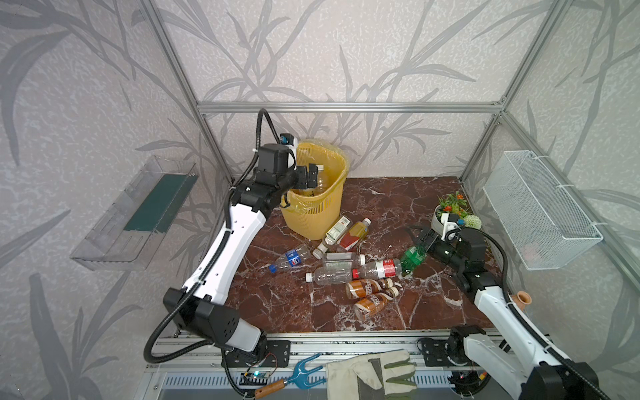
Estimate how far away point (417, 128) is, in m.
1.06
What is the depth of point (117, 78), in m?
0.64
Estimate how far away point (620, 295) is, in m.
0.59
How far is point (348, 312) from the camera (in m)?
0.83
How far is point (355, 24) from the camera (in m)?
0.77
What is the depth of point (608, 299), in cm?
61.5
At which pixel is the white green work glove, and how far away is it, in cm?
(378, 374), 70.7 cm
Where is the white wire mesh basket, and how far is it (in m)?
(548, 226), 0.637 m
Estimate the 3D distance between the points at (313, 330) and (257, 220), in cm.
49.9
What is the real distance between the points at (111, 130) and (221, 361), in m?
0.70
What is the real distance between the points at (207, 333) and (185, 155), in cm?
73.3
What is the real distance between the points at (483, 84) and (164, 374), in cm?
142.8
